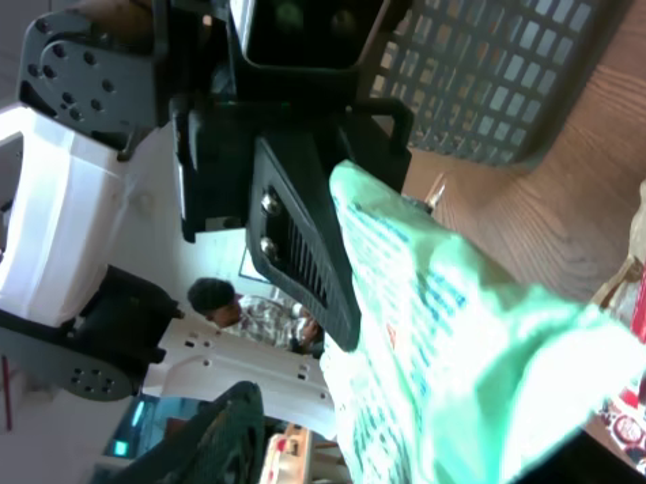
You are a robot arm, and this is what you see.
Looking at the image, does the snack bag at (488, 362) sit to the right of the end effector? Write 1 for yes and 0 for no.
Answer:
1
